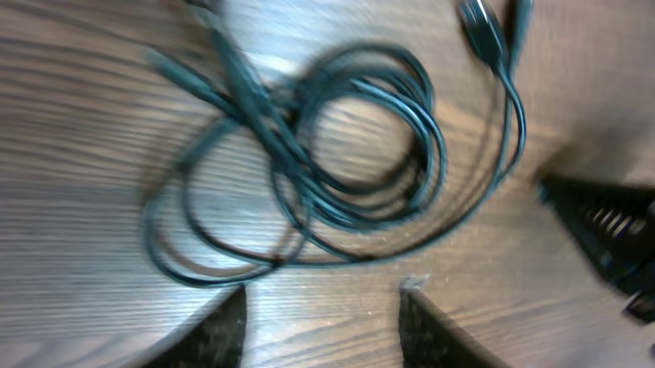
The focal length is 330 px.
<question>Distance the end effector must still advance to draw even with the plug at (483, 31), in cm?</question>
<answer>13.7 cm</answer>
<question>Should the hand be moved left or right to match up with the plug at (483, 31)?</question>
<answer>Right</answer>
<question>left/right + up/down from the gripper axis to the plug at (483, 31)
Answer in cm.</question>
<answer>Right by 8.9 cm and up by 6.8 cm</answer>
